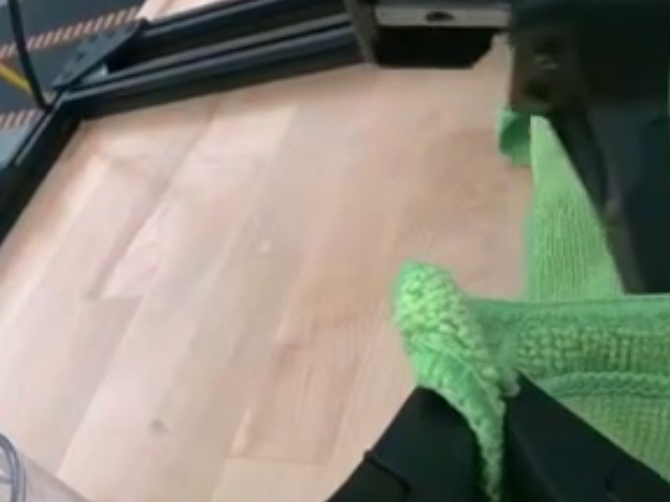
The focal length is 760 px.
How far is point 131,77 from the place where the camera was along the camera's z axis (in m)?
0.523

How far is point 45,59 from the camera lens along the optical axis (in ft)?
9.880

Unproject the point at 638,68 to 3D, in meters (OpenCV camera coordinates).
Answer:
(0.061, -0.037, 0.146)

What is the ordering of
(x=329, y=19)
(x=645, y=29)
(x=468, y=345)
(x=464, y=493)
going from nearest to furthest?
(x=464, y=493), (x=468, y=345), (x=645, y=29), (x=329, y=19)

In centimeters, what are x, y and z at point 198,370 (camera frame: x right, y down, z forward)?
(-5.9, 5.3, 33.7)

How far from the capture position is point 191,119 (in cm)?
48.2

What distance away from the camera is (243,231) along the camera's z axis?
1.260ft

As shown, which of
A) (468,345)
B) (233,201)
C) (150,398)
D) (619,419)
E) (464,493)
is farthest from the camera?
(233,201)

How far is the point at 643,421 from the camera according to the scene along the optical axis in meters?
0.122

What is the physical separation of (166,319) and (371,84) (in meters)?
0.163

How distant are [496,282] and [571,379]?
6.68 inches

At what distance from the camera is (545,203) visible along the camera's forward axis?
0.257m

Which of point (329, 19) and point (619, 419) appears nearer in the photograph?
point (619, 419)

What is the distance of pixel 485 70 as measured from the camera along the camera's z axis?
14.41 inches

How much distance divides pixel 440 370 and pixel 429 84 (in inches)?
12.06

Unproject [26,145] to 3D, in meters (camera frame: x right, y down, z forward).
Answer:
(-0.209, -0.072, 0.536)

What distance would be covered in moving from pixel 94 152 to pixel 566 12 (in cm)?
42.9

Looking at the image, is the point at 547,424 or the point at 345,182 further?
the point at 345,182

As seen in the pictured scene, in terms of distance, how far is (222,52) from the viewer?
0.482 meters

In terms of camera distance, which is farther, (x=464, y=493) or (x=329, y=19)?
(x=329, y=19)

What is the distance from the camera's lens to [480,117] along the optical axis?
0.347 meters

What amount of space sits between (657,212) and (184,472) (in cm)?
22.2

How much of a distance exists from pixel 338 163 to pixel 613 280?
18.1 cm
